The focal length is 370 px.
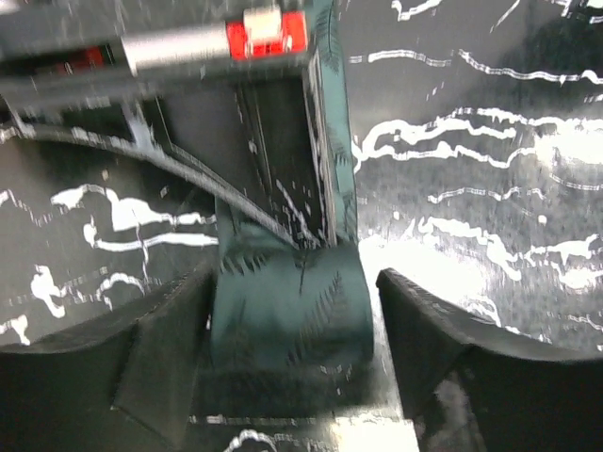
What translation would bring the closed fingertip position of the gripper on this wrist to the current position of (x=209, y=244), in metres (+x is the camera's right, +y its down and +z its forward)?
(-0.041, -0.012, 0.020)

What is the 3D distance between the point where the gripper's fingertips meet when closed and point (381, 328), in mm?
49

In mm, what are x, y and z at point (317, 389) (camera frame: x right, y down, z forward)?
(7, 70, 160)

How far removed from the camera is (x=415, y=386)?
10.3cm

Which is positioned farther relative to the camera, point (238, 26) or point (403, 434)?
point (403, 434)

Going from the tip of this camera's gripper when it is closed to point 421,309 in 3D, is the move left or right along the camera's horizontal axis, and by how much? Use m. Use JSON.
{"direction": "right", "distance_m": 0.034}

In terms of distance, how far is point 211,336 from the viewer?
0.128 metres

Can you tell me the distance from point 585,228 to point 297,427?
16.9 centimetres

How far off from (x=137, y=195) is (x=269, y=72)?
0.103 meters

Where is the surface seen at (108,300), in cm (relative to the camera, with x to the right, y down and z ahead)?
(-8.6, 3.2, 16.2)

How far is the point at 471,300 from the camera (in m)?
0.171

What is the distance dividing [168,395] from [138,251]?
3.49 inches

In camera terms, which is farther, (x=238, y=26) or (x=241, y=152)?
(x=241, y=152)

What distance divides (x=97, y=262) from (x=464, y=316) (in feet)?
0.499

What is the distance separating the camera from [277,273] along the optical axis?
0.134m

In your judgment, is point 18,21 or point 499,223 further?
point 499,223

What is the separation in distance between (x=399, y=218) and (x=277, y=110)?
8.6 centimetres

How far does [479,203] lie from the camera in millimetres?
181

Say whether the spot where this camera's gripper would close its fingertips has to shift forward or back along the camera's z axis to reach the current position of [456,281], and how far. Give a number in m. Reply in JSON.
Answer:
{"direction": "forward", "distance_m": 0.024}

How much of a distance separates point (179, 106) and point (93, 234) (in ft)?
0.274

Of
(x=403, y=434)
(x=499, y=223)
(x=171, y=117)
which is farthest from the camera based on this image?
(x=499, y=223)

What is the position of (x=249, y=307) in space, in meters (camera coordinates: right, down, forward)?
(-0.019, 0.027, 0.129)

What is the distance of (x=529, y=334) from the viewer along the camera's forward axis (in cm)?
17.0

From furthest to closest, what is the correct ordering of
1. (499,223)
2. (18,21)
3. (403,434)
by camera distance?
(499,223)
(403,434)
(18,21)

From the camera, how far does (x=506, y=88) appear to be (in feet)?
0.640

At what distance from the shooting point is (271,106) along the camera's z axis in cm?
12.0

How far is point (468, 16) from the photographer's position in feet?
0.665
